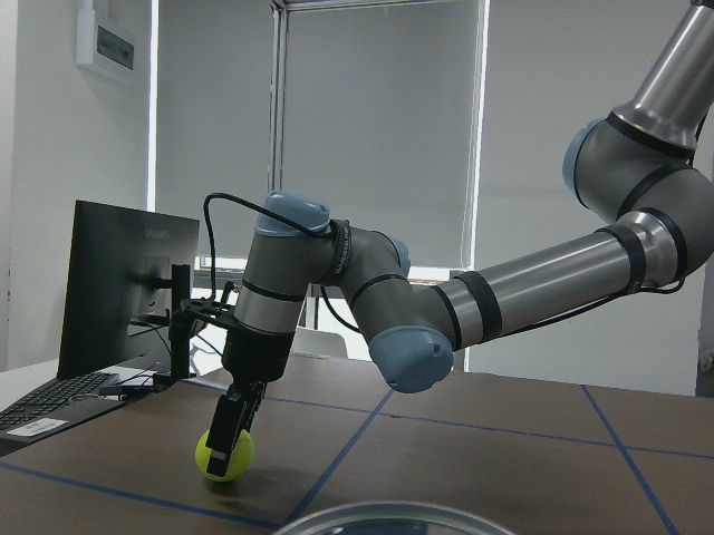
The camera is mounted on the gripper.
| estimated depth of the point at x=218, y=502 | 22.6 inches |
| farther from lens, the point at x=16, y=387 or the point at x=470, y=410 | the point at x=16, y=387 |
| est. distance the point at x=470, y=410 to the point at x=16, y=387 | 42.2 inches |
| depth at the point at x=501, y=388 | 44.3 inches |
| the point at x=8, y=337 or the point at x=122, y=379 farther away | the point at x=8, y=337 |
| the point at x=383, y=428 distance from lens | 32.9 inches |
